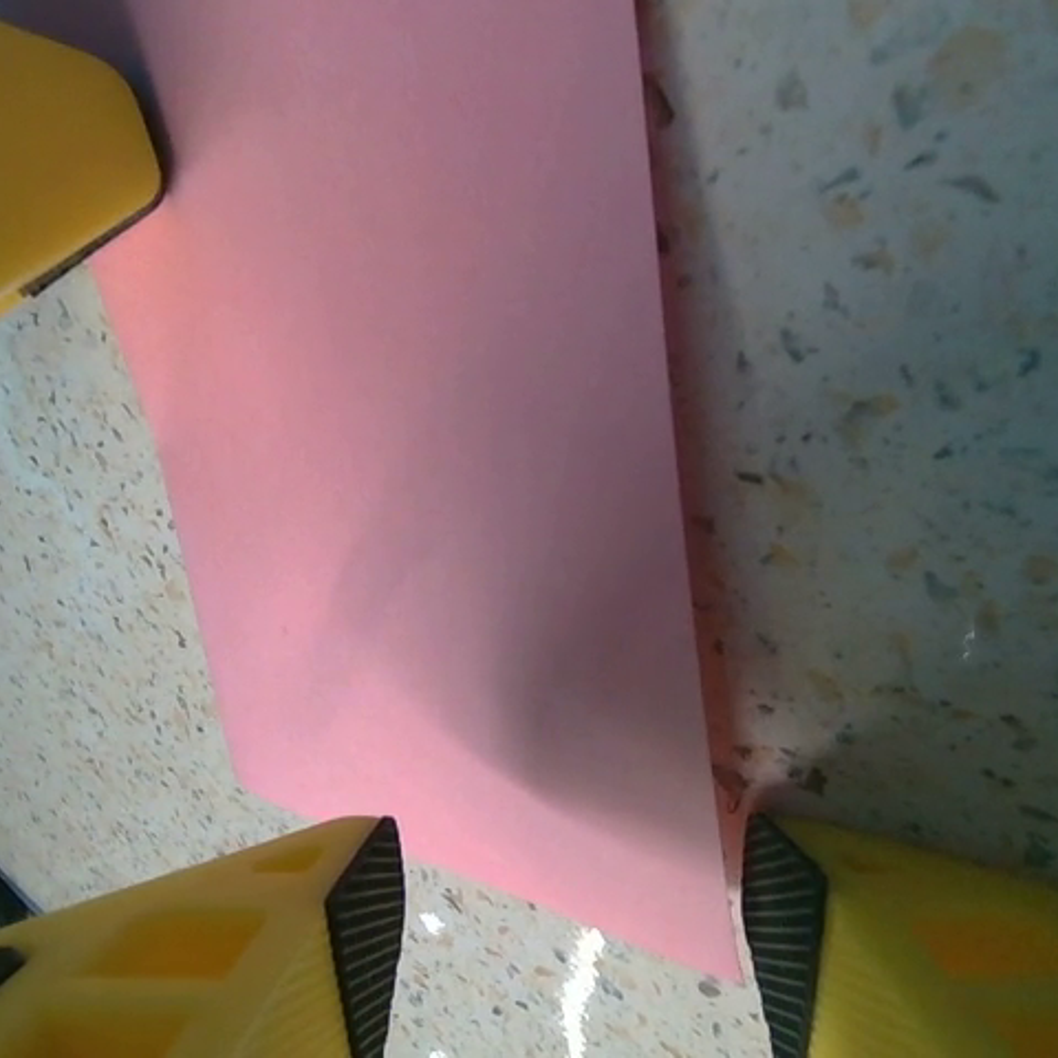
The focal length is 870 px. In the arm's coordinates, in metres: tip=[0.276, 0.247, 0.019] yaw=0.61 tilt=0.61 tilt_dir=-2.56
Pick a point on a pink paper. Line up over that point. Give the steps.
Pink paper: at (386, 307)
Spot straight below the gripper: (631, 797)
Gap right in the image ≈ -0.031 m
Gap up in the image ≈ 0.053 m
Image right, in the arm's axes = (cos(yaw), sin(yaw)) = (cos(0.61), sin(0.61)) = (0.820, 0.573)
Image up, in the arm's axes = (-sin(yaw), cos(yaw)) = (-0.573, 0.820)
Move = gap right · image right + gap up · image up = -0.031 · (0.820, 0.573) + 0.053 · (-0.573, 0.820) = (-0.056, 0.026) m
Target = tip + move = (0.276, 0.247) + (-0.056, 0.026) = (0.220, 0.273) m
Distance to move = √((-0.056)² + 0.026²) = 0.062 m
Lined up before moving (within 0.02 m)? 0.062 ≥ 0.02, so no
